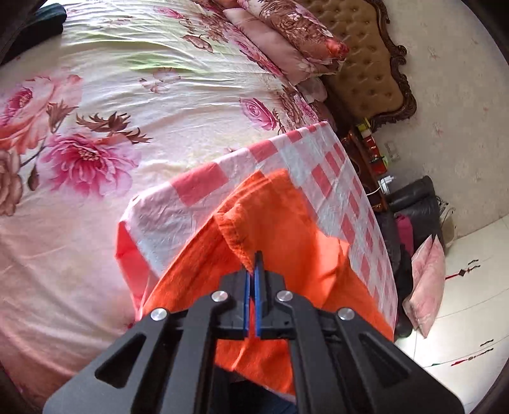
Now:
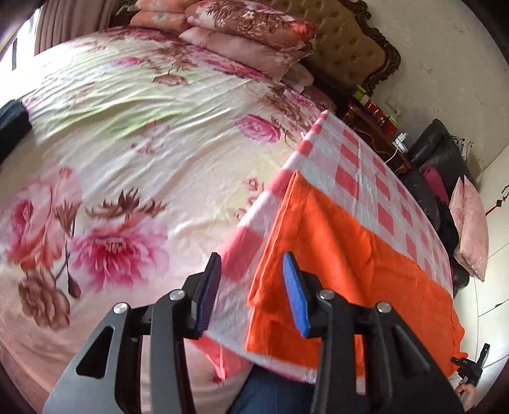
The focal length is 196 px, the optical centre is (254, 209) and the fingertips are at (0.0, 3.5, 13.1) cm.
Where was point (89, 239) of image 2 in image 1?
[68, 141]
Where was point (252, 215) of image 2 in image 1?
[224, 158]
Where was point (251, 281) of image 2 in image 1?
[202, 209]
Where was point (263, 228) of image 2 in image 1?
[230, 172]
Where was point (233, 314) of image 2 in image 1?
[171, 233]
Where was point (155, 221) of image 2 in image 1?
[132, 148]
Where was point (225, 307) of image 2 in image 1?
[166, 222]
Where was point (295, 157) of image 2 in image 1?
[281, 137]
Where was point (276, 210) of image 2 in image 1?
[248, 165]
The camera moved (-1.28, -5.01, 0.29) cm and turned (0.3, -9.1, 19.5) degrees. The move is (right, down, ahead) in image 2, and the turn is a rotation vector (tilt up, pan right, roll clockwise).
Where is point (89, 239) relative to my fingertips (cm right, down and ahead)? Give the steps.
Same point in image 1: (68, 141)
Lens distortion: too large to triangulate
Depth ≈ 20.1 cm
Right of the camera ≈ -23.1 cm
Down from the camera ≈ 4.3 cm
Offset = (right, down, depth) − fingertips = (-23.1, 4.3, 20.1) − (0.0, 3.5, 13.1) = (-23.1, 0.8, 7.0) cm
Would closing now pinch that exact spot? no
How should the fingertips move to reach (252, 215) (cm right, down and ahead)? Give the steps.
Same point in image 1: (224, 158)
Lens distortion: small
Without the rotation = (224, 158) rotated by (-0.3, 9.1, -19.5) degrees = (240, 167)
Parallax in y = 167 − 215 = -48 px
Pixels from centre = 167 − 209 = -42 px
Depth = (focal length × move down − pixels from centre × move ahead) / parallax = (196 × (-5.01) − (-42) × 0.29) / (-48) = (-981.96 − (-12.18)) / (-48) = -969.78 / (-48) = 20.2 cm
Right of the camera = (x − centre x) × depth / focal length = (252 − 254) × 20.2 / 196 = -0.2 cm
Down from the camera = (y − centre y) × depth / focal length = (215 − 209) × 20.2 / 196 = 0.6 cm
Offset = (right, down, depth) − fingertips = (-0.2, 0.6, 20.2) − (0.0, 3.5, 13.1) = (-0.2, -2.9, 7.1) cm
Would closing now pinch that exact spot? no
